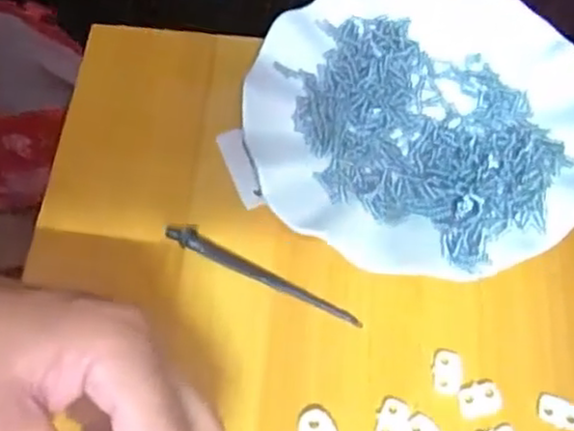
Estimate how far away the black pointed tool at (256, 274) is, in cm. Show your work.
Edge pixels: (166, 227), (362, 325)
Real size across the view ~ 10.6 cm
Apparent size = sqrt((362 - 166)**2 + (325 - 227)**2) = 219 px
Focal length ~ 710 px
Depth = focal length * real size / apparent size = 710 * 10.6 / 219 = 34.4 cm
